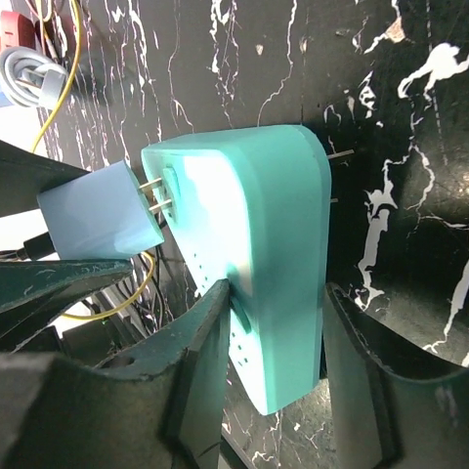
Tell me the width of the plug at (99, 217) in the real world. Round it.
Probably around 4cm.
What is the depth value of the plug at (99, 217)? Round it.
It's about 17cm away.
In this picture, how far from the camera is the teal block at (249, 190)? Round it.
I'd say 11cm.
